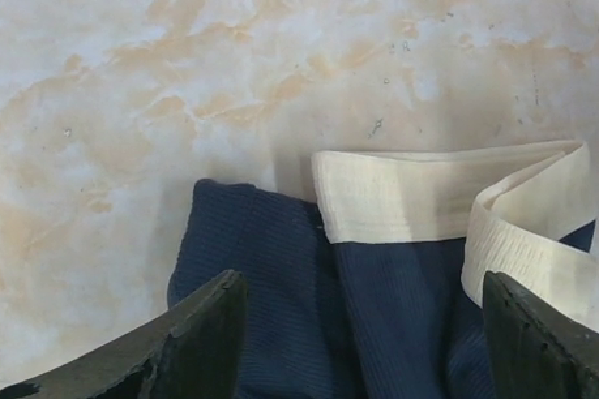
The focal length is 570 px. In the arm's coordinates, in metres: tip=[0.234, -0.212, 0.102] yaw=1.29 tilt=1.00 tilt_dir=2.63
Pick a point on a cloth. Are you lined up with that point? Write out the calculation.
Cloth: at (347, 325)
Going straight down, the gripper lands at: (298, 279)
Offset right in the picture ≈ 0.020 m
Offset up in the picture ≈ -0.019 m
Picture right, in the arm's axes = (cos(yaw), sin(yaw)) = (cos(1.29), sin(1.29)) = (0.277, 0.961)
Picture up, in the arm's axes = (-sin(yaw), cos(yaw)) = (-0.961, 0.277)
Move = offset right × picture right + offset up × picture up = 0.020 × (0.277, 0.961) + (-0.019) × (-0.961, 0.277) = (0.024, 0.014) m
New position = tip + move = (0.234, -0.212) + (0.024, 0.014) = (0.258, -0.198) m
Distance to move = √(0.024² + 0.014²) = 0.028 m
Lined up (within 0.02 m)? 0.028 ≥ 0.02, so no
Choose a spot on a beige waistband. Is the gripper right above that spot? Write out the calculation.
Beige waistband: at (501, 197)
Going straight down, the gripper lands at: (298, 279)
Offset right in the picture ≈ 0.075 m
Offset up in the picture ≈ 0.032 m
Picture right, in the arm's axes = (cos(yaw), sin(yaw)) = (cos(1.29), sin(1.29)) = (0.277, 0.961)
Picture up, in the arm's axes = (-sin(yaw), cos(yaw)) = (-0.961, 0.277)
Move = offset right × picture right + offset up × picture up = 0.075 × (0.277, 0.961) + 0.032 × (-0.961, 0.277) = (-0.010, 0.081) m
New position = tip + move = (0.234, -0.212) + (-0.010, 0.081) = (0.224, -0.131) m
Distance to move = √((-0.010)² + 0.081²) = 0.082 m
Lined up (within 0.02 m)? 0.082 ≥ 0.02, so no
